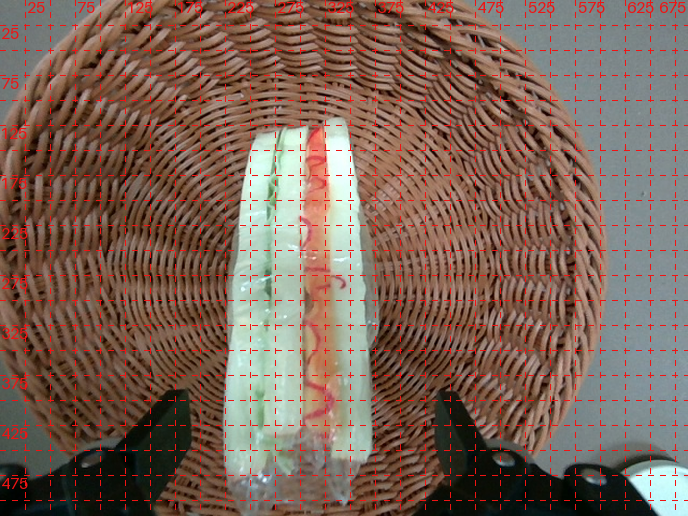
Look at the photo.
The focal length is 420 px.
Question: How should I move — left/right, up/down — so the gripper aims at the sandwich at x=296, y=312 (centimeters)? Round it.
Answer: 1cm to the left and 4cm up.

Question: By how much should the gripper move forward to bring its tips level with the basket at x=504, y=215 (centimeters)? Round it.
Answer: 7cm.

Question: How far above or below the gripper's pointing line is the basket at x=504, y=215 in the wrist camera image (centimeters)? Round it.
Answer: 7cm up.

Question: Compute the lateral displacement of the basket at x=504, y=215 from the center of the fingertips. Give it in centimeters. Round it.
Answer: 10cm to the right.

